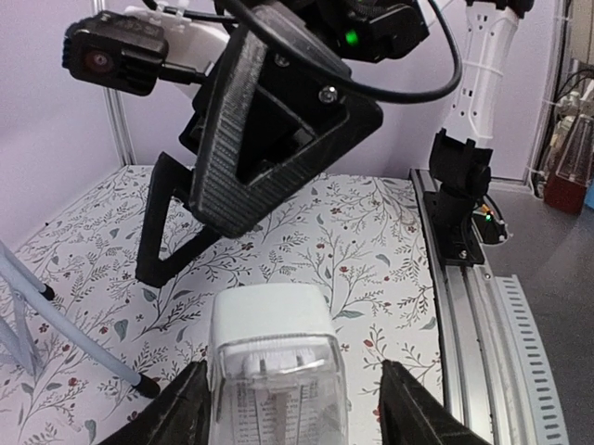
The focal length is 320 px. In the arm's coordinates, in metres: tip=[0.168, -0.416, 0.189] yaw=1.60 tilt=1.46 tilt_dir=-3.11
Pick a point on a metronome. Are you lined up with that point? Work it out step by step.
Metronome: at (274, 362)
Spot straight below the gripper: (295, 377)
Gap right in the image ≈ -0.006 m
Gap up in the image ≈ 0.000 m
Image right, in the arm's axes = (cos(yaw), sin(yaw)) = (cos(1.60), sin(1.60)) = (-0.029, 1.000)
Image up, in the arm's axes = (-sin(yaw), cos(yaw)) = (-1.000, -0.029)
Move = gap right × image right + gap up × image up = -0.006 × (-0.029, 1.000) + 0.000 × (-1.000, -0.029) = (0.000, -0.006) m
Target = tip + move = (0.168, -0.416) + (0.000, -0.006) = (0.168, -0.422) m
Distance to move = √(0.000² + (-0.006)²) = 0.006 m
Lined up (within 0.02 m)? 0.006 < 0.02, so yes
